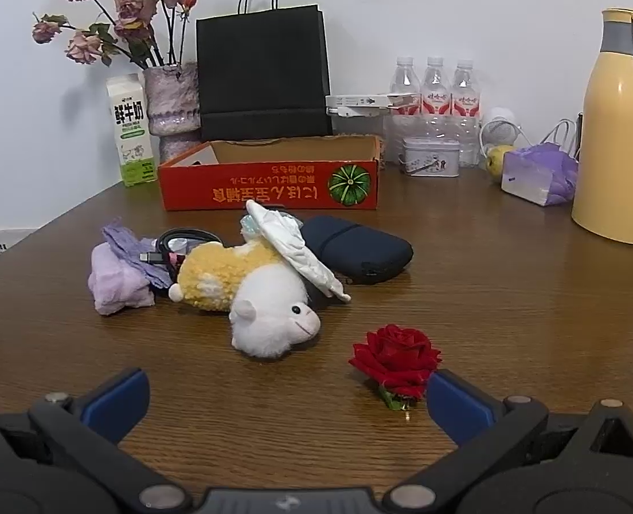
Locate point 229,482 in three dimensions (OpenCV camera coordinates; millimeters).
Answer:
(-46, 123, 205)

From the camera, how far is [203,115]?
0.800 m

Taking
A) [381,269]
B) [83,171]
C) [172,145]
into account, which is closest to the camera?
[381,269]

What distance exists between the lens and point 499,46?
75.8 centimetres

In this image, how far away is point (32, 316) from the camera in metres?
0.363

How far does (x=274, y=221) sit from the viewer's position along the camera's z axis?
336mm

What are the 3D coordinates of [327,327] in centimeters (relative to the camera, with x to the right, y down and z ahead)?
(0.9, 5.7, 34.0)

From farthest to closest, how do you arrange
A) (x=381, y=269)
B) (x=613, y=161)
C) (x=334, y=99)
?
1. (x=334, y=99)
2. (x=613, y=161)
3. (x=381, y=269)

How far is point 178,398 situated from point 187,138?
67.8 centimetres

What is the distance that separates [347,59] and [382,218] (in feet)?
1.445

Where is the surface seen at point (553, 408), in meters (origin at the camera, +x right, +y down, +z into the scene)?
(0.159, 0.098, 0.239)

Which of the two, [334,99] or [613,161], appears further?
[334,99]

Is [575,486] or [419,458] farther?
[419,458]

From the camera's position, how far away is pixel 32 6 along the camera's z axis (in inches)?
32.01

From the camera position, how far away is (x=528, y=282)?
0.391m

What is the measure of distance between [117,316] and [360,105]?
56.5 cm

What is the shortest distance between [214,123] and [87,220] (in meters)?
0.318

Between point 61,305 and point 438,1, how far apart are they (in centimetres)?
85.4

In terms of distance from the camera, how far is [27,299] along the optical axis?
0.396 metres

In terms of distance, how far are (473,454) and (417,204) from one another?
0.569 m

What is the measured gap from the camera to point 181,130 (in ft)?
2.650

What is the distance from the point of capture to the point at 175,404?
26.2 cm

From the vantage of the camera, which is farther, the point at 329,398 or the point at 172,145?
the point at 172,145
